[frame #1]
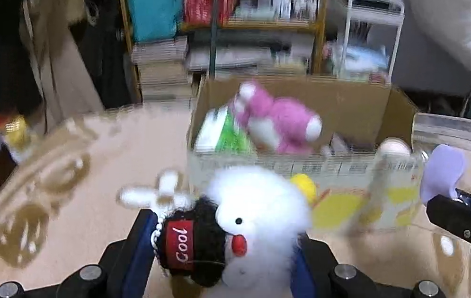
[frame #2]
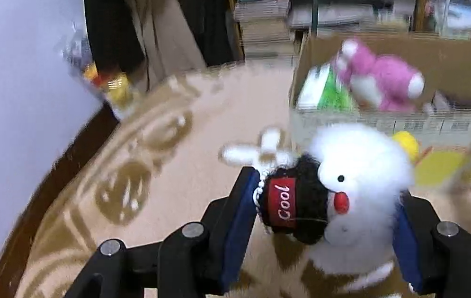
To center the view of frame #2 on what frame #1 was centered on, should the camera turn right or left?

right

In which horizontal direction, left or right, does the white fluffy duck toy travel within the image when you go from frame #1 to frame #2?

right

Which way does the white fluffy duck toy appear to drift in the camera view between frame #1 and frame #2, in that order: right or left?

right

